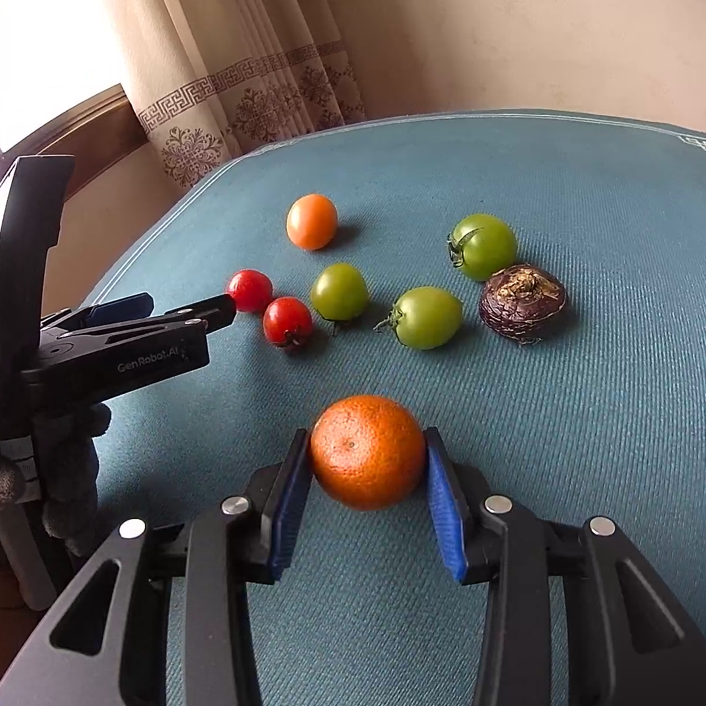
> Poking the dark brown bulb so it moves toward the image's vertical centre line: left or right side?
Right.
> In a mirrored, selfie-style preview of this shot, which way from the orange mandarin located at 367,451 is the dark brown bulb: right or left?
Left.
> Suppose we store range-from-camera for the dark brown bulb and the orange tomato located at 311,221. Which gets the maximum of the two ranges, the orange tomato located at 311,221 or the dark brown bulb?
The orange tomato.
